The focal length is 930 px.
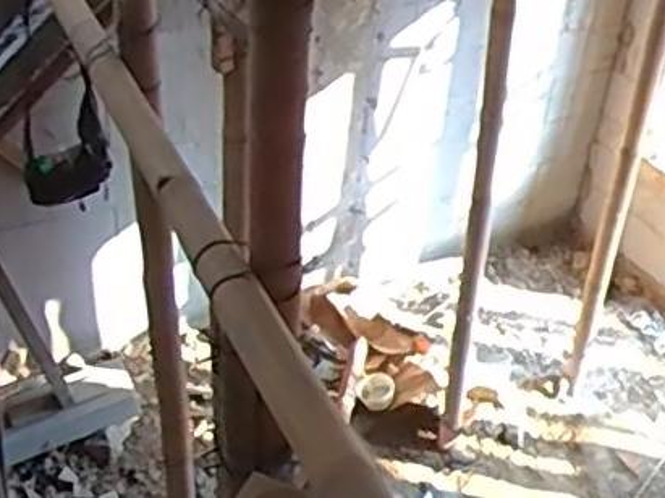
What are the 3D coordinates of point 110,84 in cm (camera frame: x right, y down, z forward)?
(-33.9, -25.1, 142.4)

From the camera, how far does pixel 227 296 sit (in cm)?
102.8

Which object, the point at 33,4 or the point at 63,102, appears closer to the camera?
the point at 33,4

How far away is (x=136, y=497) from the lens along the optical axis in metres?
2.772

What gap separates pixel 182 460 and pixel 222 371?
39.53 inches

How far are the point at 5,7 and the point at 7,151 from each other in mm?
557

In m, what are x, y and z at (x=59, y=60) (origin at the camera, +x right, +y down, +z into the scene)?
(-0.578, -0.398, 1.969)

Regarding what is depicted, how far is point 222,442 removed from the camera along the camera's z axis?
1.168 m

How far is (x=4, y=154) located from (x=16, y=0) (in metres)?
0.577

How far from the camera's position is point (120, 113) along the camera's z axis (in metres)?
1.382

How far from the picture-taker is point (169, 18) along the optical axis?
280.7 centimetres

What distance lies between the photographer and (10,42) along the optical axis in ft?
6.297

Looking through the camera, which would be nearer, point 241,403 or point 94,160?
point 241,403

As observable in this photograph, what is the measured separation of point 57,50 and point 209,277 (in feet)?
3.643

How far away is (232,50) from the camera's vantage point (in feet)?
6.372

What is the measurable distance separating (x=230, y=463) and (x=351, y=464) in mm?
379

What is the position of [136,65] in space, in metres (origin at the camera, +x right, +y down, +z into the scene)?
(-0.295, -0.276, 1.402)

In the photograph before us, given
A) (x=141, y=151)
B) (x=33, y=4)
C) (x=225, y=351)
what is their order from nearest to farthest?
(x=225, y=351) → (x=141, y=151) → (x=33, y=4)

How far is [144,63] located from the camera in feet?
4.552

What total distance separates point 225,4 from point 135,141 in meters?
0.645

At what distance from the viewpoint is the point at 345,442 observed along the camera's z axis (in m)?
0.853

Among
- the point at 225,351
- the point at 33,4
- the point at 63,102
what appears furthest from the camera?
the point at 63,102

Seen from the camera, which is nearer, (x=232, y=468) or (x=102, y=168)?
(x=232, y=468)
